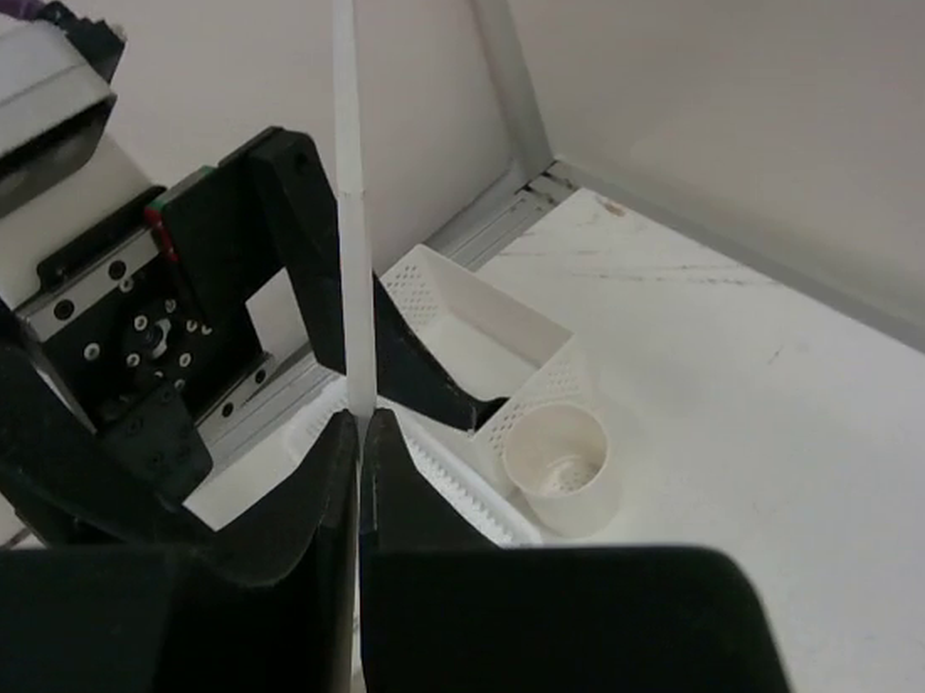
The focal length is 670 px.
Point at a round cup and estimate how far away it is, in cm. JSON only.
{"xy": [557, 451], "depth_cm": 51.5}
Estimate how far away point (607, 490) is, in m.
0.47
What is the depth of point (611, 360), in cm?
59.3
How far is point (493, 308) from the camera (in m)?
0.63
